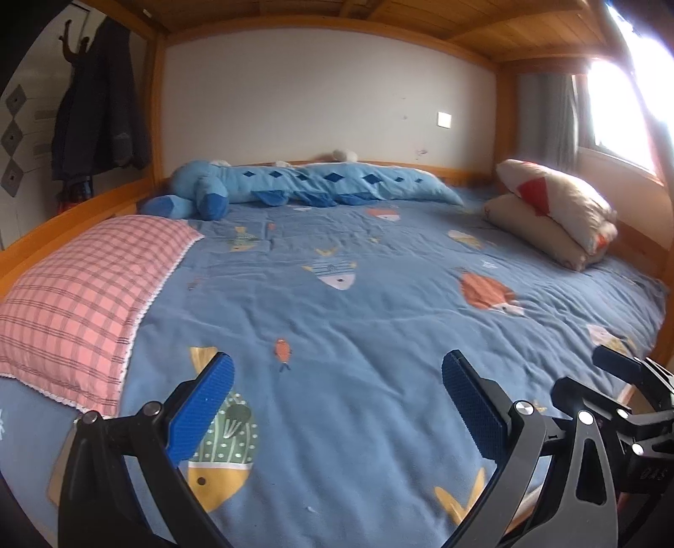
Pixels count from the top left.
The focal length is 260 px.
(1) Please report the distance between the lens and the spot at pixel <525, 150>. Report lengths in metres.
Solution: 1.116 metres.
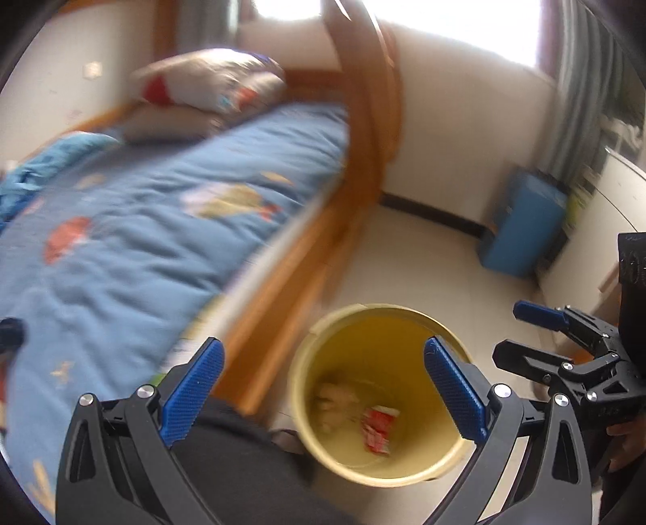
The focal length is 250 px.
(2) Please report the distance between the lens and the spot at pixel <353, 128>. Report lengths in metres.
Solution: 0.465 metres.
